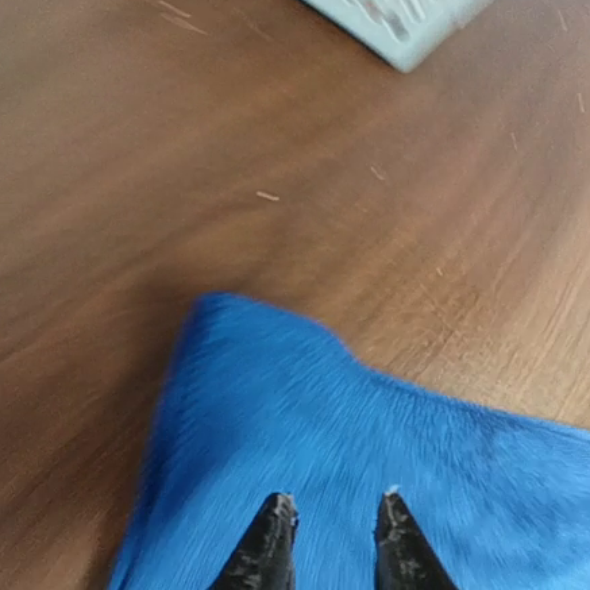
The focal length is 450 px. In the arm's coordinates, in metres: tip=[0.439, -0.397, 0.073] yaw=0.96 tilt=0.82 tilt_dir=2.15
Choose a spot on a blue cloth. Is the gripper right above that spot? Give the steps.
Blue cloth: pixel (525, 502)
Going straight down, the gripper lands at: (280, 488)
Gap right in the image ≈ 0.108 m
Gap up in the image ≈ -0.016 m
Image right, in the arm's axes = (cos(yaw), sin(yaw)) = (cos(0.96), sin(0.96)) = (0.574, 0.819)
Image up, in the arm's axes = (-sin(yaw), cos(yaw)) = (-0.819, 0.574)
Move = gap right × image right + gap up × image up = 0.108 × (0.574, 0.819) + (-0.016) × (-0.819, 0.574) = (0.075, 0.079) m
Target = tip + move = (0.439, -0.397) + (0.075, 0.079) = (0.514, -0.318) m
Distance to move = √(0.075² + 0.079²) = 0.109 m
Lined up (within 0.02 m)? 0.109 ≥ 0.02, so no
